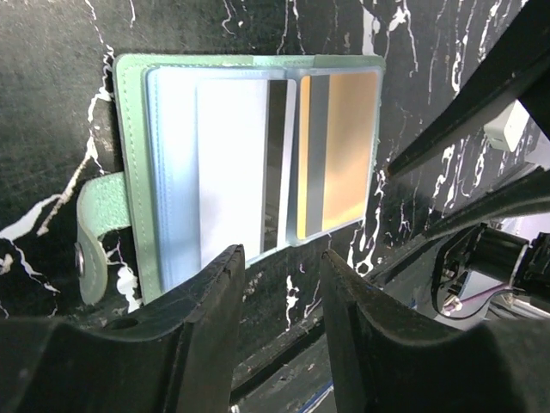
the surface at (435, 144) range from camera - 16.0 cm
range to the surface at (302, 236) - 20.5 cm
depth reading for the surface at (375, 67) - 19.7 cm
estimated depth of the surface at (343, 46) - 20.1 cm
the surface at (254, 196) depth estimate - 17.4 cm
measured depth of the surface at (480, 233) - 47.3 cm
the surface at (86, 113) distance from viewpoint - 12.5 cm
